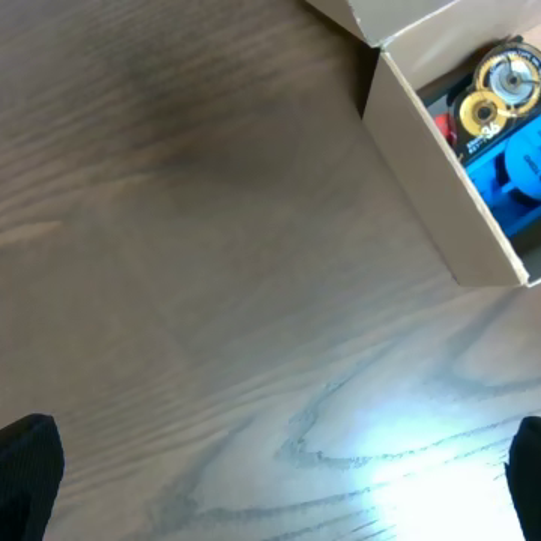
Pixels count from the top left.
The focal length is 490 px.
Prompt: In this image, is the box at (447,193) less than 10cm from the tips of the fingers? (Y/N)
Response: N.

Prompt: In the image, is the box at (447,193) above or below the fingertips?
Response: Above.

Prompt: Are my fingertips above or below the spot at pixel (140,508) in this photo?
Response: Above.

